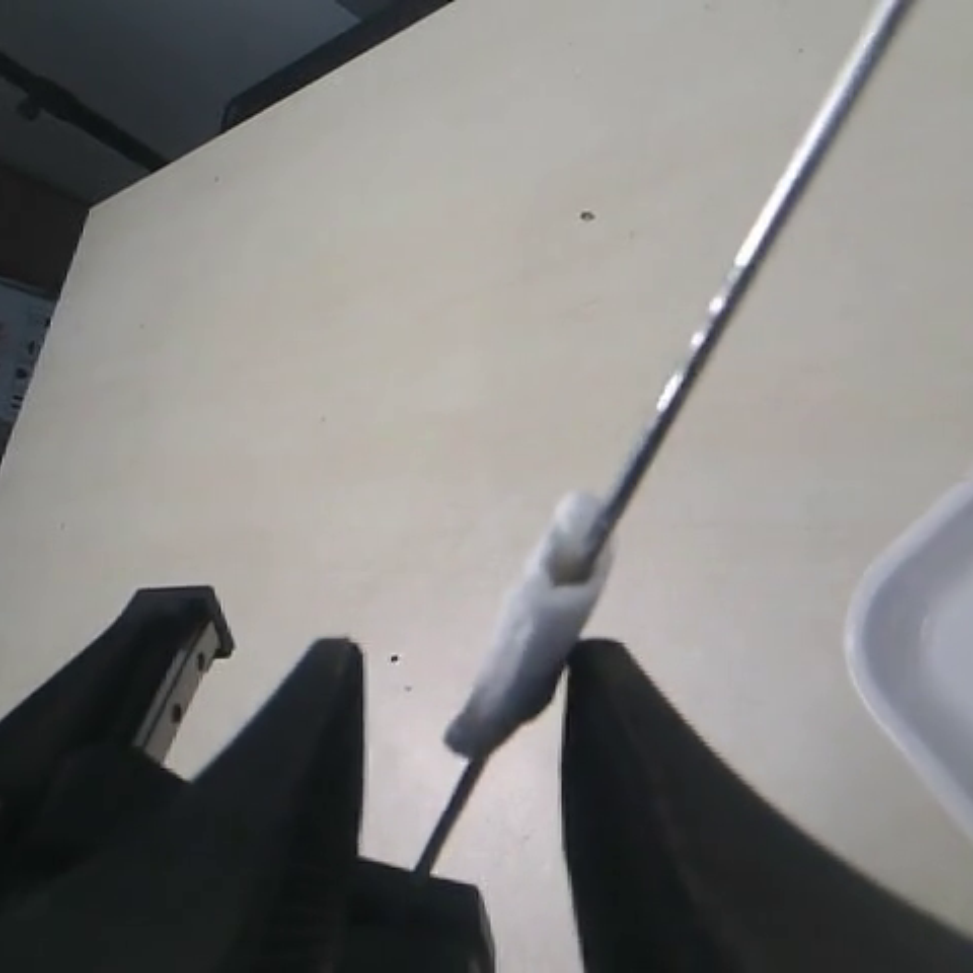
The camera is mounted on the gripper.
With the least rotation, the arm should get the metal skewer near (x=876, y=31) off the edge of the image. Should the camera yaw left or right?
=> Left
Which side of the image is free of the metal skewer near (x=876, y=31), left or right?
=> Left
